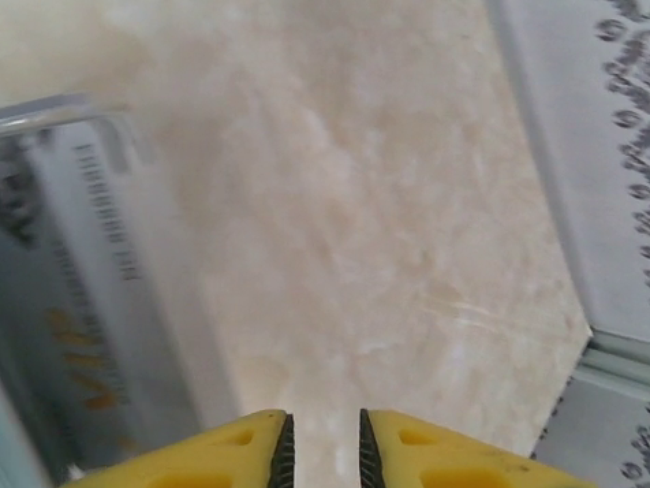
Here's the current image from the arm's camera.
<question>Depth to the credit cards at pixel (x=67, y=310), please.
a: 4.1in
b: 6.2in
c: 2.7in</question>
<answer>a</answer>
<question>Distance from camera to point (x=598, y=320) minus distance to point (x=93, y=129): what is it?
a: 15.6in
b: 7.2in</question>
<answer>a</answer>
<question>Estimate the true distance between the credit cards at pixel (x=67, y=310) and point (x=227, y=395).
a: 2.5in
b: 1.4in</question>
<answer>b</answer>
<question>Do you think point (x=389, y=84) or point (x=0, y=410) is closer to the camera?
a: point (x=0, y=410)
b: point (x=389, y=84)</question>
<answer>a</answer>
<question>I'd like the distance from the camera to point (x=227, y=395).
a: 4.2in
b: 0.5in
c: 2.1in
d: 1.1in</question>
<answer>a</answer>
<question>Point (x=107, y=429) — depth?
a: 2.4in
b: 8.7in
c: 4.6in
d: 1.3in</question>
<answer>c</answer>
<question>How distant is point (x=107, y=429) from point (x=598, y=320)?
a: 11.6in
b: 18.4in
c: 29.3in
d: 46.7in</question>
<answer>b</answer>
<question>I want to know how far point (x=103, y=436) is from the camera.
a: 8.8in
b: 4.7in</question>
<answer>b</answer>
